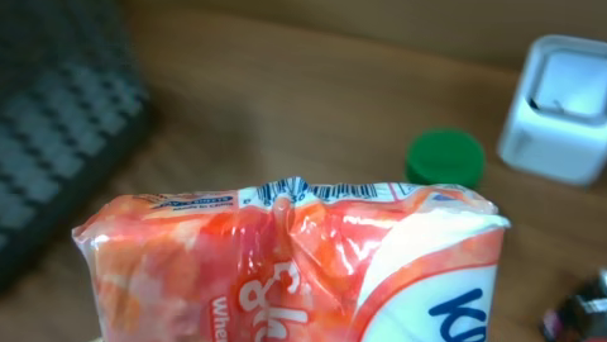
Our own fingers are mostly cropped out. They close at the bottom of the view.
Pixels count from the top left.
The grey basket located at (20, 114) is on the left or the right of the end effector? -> Left.
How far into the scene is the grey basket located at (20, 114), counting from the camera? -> 37.9 centimeters.
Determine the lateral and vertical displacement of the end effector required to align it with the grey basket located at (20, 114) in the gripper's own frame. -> 26.0 centimeters to the left, 3.3 centimeters down.
